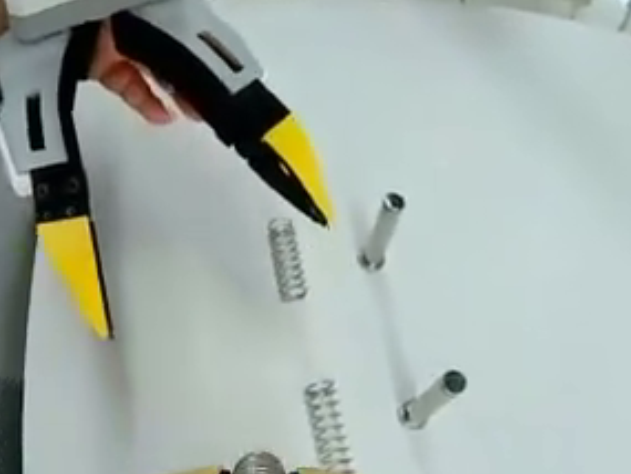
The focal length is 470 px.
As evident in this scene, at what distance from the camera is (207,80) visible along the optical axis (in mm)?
192

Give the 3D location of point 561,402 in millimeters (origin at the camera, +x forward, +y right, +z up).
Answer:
(262, 163, -100)

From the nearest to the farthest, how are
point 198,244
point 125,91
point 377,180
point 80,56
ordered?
point 80,56 < point 125,91 < point 198,244 < point 377,180

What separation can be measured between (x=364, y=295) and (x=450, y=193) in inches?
5.03

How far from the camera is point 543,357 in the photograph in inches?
11.07

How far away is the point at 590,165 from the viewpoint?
432mm

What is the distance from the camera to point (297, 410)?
0.237 m

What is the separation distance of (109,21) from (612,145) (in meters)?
0.514

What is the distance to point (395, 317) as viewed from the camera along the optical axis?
284 mm

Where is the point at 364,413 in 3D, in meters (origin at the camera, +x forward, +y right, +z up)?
(0.242, 0.028, -0.094)

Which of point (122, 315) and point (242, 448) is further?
point (122, 315)

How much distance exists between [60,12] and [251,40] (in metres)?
0.340

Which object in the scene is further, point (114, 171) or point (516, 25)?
point (516, 25)

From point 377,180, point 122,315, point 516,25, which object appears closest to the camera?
point 122,315

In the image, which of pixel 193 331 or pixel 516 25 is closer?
pixel 193 331

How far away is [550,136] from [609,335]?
8.84 inches

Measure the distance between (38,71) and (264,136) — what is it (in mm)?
99

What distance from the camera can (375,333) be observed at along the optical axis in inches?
10.82

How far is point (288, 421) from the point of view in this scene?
0.232 metres

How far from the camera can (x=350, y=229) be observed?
32.3 cm

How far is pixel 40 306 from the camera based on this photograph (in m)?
0.252

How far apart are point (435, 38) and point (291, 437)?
0.469 metres

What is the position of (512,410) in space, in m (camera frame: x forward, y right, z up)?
(0.254, 0.123, -0.100)
